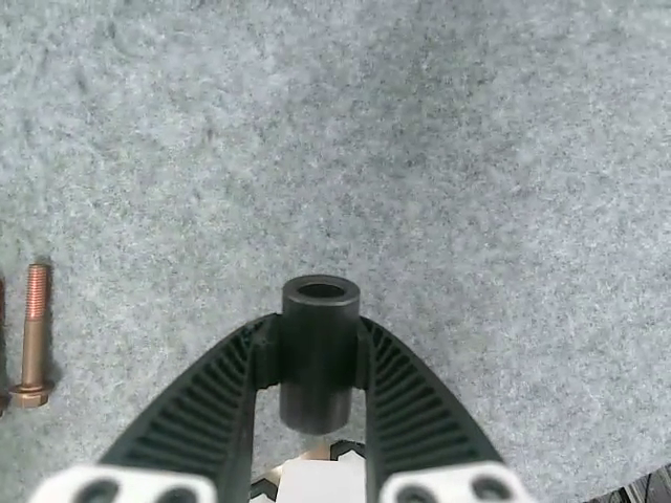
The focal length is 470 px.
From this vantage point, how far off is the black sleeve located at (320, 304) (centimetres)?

11.6 cm.

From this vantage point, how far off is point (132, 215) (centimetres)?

25.4 cm.

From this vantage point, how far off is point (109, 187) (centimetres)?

25.2 cm.

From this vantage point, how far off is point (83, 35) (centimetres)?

24.6 cm.

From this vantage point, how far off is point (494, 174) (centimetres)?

25.3 cm.

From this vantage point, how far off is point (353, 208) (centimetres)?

25.4 cm.

